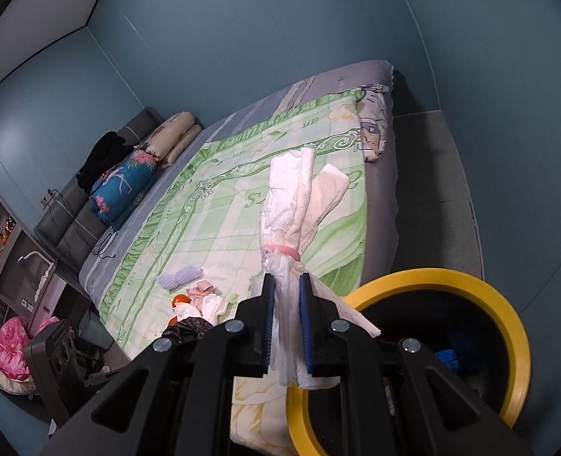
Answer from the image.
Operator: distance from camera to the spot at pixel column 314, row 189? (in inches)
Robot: Depth: 6.2 in.
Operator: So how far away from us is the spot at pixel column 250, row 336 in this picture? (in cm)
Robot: It's roughly 7.8 cm from the lens.
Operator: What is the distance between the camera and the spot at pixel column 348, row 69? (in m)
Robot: It's 1.150 m away.
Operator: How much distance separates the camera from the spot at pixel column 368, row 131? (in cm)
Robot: It's 62.5 cm away.
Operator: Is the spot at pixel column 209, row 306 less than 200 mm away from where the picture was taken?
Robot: nope
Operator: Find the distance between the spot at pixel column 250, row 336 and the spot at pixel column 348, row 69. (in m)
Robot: Best guess: 1.526 m.
